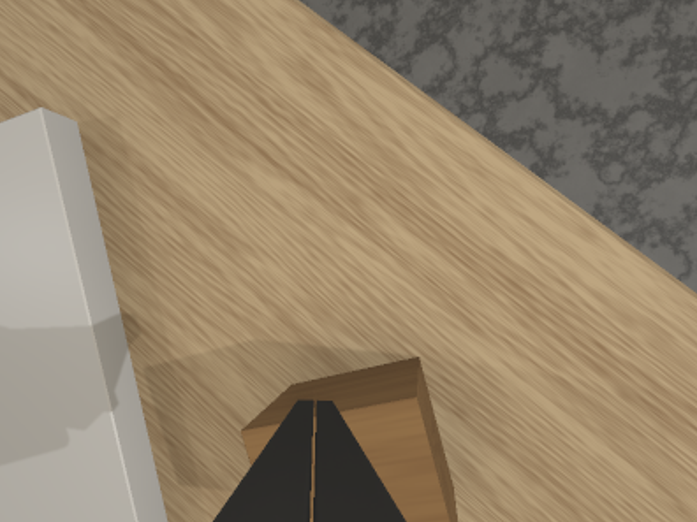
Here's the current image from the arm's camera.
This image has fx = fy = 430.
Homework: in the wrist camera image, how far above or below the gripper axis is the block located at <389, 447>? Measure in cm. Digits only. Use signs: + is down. 2.6
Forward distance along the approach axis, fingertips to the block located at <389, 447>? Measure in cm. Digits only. 1.4
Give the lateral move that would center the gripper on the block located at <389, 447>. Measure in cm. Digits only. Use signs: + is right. 2.3
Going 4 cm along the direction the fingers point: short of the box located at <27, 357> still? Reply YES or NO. YES
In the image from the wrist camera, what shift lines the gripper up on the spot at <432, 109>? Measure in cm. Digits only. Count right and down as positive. 4.3, -5.9
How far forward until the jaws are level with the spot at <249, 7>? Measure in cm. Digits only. 14.1
